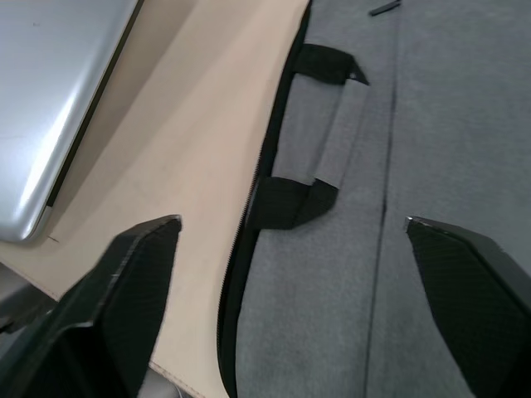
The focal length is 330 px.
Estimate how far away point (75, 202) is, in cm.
22.7
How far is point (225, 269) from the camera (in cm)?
20.2
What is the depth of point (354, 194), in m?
0.204
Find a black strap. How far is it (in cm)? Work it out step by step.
Pixel: (330, 65)
Edges: (298, 55), (365, 77)
Apparent size = √((365 - 298)² + (77 - 55)²) = 71 px
Real size ≈ 5.3 cm
Depth = focal length · real size / apparent size = 330 · 5.3 / 71 = 24.6 cm
